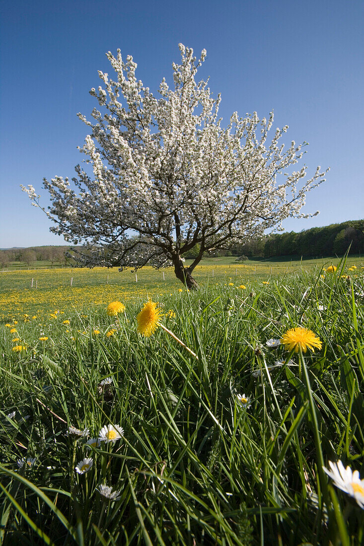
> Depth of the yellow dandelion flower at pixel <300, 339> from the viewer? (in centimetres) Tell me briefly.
30.5 cm.
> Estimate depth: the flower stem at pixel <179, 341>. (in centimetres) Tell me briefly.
32.1 cm.
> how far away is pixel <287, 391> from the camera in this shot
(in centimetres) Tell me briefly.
Approximately 35.2 cm.
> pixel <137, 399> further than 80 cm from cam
no
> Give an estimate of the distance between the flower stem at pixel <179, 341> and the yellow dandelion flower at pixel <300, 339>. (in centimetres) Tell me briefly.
Best guess: 12.1 cm.
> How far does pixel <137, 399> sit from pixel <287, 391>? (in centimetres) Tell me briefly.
Just about 17.4 cm.
